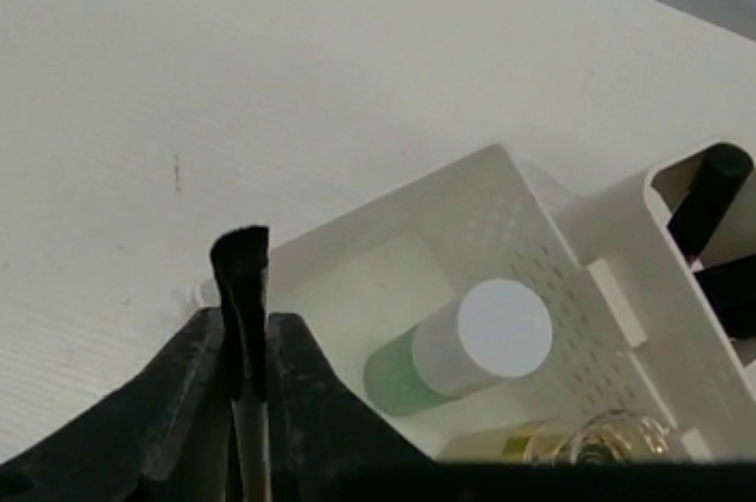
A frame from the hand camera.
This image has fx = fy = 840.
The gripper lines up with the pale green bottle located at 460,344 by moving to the right.
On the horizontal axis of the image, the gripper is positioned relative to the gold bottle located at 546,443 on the left.
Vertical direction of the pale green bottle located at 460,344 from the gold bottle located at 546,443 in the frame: up
